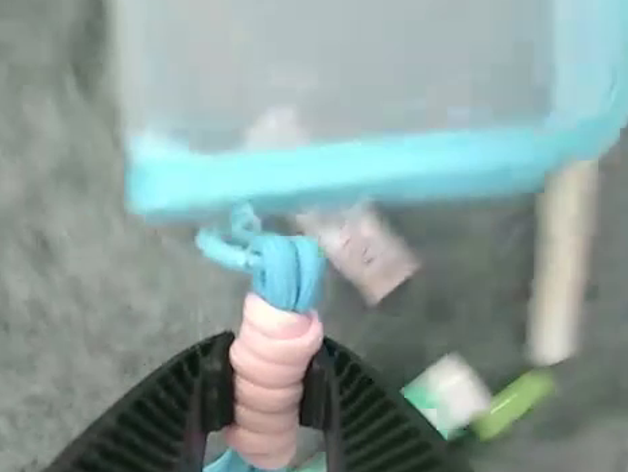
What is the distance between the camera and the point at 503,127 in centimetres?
18.0

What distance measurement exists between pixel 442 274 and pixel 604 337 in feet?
0.192

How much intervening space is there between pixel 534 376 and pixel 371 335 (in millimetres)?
53

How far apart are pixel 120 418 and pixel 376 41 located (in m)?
0.121

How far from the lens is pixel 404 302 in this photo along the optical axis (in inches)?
7.36

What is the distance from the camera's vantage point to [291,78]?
0.561ft

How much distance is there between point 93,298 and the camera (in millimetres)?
176

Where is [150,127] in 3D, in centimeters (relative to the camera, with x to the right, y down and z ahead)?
(-4.5, -3.0, 16.9)

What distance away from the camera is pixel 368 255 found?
0.168 metres

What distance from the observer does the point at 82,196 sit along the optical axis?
0.561 ft

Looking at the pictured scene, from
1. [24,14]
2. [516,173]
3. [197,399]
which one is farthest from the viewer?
[516,173]

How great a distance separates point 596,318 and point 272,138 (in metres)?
0.118

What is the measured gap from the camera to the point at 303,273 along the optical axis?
4.70 inches

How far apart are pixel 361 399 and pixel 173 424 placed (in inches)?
1.32

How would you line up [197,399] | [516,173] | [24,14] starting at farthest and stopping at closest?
[516,173] → [24,14] → [197,399]

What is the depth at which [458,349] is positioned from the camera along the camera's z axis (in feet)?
0.628

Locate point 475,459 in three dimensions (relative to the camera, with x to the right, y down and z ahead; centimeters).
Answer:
(5.3, 7.3, 19.7)

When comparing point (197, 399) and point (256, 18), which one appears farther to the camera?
point (256, 18)

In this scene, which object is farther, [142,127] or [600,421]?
[600,421]

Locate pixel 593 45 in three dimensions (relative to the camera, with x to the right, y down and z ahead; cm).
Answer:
(8.1, -5.5, 17.9)

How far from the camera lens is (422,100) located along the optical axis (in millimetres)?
176

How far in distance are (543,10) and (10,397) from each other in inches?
7.49
